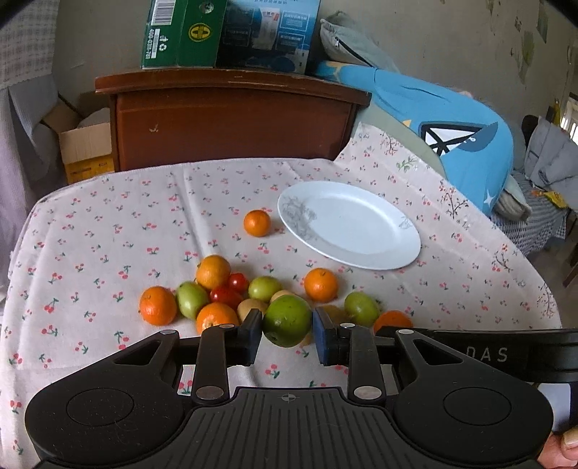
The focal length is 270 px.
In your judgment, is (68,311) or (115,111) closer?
(68,311)

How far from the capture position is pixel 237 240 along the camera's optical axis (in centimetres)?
29.6

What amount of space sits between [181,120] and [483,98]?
4.949 ft

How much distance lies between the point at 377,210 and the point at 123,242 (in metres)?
0.351

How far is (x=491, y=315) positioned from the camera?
0.866 feet

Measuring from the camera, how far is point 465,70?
2.843 ft

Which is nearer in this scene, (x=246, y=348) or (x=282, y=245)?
(x=246, y=348)

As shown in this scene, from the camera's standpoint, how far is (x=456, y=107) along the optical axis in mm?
308

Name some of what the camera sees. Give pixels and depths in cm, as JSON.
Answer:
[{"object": "green carton", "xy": [180, 32], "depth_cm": 26.1}, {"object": "cardboard box", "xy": [84, 147], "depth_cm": 39.3}, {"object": "brown wooden cabinet", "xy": [231, 115], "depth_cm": 39.3}, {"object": "large green fruit", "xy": [286, 319], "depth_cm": 13.9}, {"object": "white oval plate", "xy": [360, 231], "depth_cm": 35.0}, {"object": "single small orange", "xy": [256, 223], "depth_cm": 29.4}]

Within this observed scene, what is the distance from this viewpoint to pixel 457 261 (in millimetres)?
340

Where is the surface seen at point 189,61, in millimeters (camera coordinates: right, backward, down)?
(-143, -298, -268)

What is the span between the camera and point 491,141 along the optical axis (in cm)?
27.4

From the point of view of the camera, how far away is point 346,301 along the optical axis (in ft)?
0.765

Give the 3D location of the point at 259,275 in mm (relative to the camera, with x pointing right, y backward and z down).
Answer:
(-29, -261, 26)

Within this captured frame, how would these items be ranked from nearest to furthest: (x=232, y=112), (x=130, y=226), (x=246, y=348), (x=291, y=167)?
1. (x=246, y=348)
2. (x=130, y=226)
3. (x=232, y=112)
4. (x=291, y=167)

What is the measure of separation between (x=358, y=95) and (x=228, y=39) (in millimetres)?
351

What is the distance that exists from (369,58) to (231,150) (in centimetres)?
37.7

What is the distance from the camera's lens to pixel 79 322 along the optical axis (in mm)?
172
